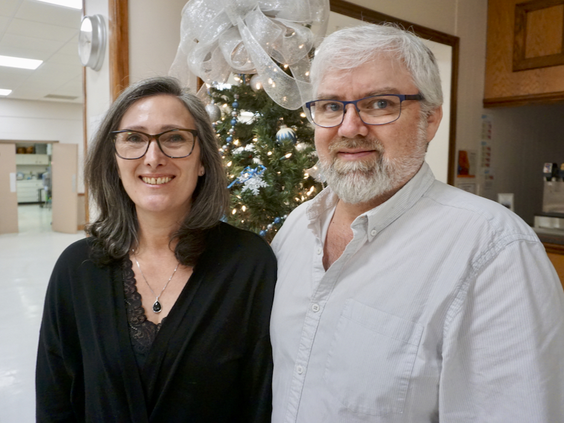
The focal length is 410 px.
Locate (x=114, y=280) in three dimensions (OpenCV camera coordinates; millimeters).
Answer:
(-460, 190, 1135)

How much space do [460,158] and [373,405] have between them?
310 cm

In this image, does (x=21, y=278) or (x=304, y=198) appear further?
(x=21, y=278)

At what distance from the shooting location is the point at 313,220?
3.69 ft

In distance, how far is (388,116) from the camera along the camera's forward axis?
973 mm

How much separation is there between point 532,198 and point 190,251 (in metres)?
3.89

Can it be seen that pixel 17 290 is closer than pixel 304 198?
No

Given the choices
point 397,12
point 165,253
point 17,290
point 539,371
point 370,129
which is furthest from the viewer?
point 17,290

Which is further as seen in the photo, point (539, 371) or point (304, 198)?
point (304, 198)

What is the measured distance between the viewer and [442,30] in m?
3.30

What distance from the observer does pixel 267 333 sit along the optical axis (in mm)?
1126

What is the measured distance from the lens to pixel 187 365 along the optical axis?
3.41 feet

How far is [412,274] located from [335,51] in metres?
0.55

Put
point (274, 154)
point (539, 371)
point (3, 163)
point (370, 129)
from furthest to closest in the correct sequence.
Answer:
point (3, 163)
point (274, 154)
point (370, 129)
point (539, 371)

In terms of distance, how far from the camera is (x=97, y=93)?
9.24ft

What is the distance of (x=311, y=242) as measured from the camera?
1.13 m

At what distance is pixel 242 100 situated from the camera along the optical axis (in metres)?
2.08

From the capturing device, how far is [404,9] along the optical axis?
3.05 metres

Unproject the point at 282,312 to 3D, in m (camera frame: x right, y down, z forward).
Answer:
(0.00, 0.26, 1.06)

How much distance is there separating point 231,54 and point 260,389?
140 cm

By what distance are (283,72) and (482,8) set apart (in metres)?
2.66

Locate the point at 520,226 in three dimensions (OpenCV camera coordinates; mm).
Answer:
(467, 30, 815)

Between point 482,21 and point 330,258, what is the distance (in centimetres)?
340
